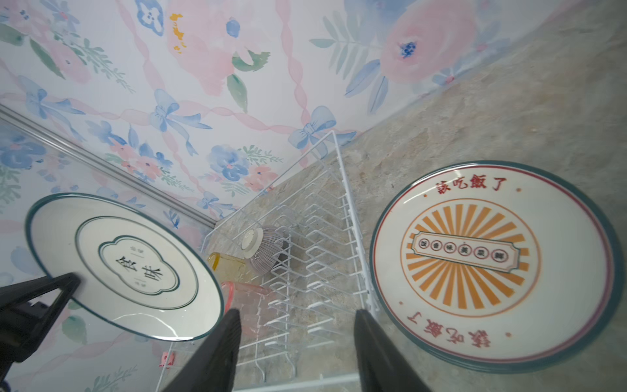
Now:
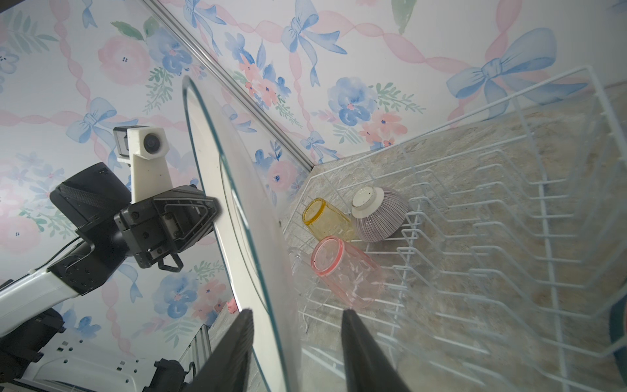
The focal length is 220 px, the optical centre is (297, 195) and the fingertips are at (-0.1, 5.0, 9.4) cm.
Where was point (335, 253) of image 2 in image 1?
[228, 296]
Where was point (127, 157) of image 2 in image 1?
out of view
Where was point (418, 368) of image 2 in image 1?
[308, 358]
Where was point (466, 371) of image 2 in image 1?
[331, 339]
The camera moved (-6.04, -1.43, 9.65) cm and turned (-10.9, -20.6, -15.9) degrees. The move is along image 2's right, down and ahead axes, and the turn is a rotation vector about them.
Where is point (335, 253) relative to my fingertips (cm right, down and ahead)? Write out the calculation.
Match in image 1: (228, 296)
Lens distortion: small
Without the rotation = (228, 296) rotated by (10.9, 20.6, 15.9) degrees = (294, 235)
Disparity in x = 294 - 335 = -41 px
Pixels from centre = 294 - 297 = -3 px
Depth = (focal length * move right - pixels from centre * move ahead) / disparity = (220 * (-6.04) - (-3) * 9.65) / (-41) = (-1328.8 - (-28.95)) / (-41) = -1299.85 / (-41) = 31.7 cm
Right of the camera ~ 5.5 cm
Down from the camera ~ 7.7 cm
Offset = (right, down, depth) - fingertips = (5.5, 7.7, 31.7) - (-0.1, 5.0, 9.4) = (5.6, 2.7, 22.3) cm
Is that point where the fingertips would close? no
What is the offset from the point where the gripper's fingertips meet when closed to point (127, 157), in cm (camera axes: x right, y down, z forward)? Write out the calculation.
Match in image 1: out of view, so can't triangulate
Depth ~ 24.9 cm
Right of the camera ~ -19.2 cm
Down from the camera ~ -4.1 cm
Offset = (right, down, depth) - fingertips = (-19.2, -4.1, 24.9) - (-0.1, 5.0, 9.4) = (-19.1, -9.1, 15.5) cm
Is that point where the fingertips would close? no
